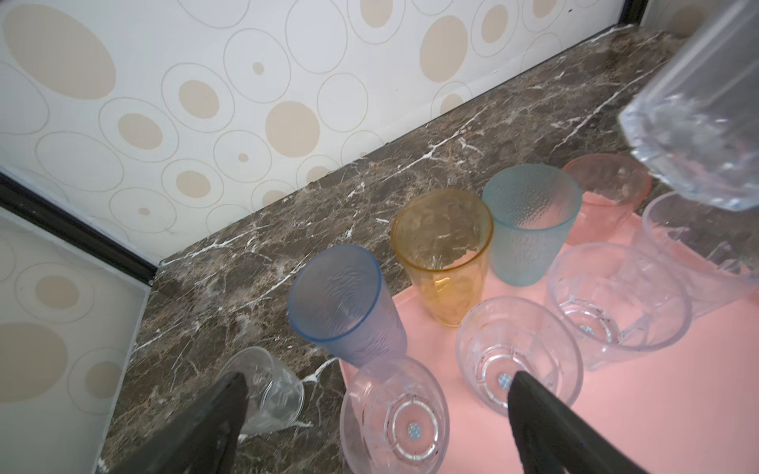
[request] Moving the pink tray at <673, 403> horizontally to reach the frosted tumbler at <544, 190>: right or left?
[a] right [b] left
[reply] [b]
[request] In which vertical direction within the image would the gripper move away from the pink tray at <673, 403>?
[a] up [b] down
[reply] [a]
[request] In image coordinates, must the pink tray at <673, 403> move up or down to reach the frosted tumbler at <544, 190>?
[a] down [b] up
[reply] [b]
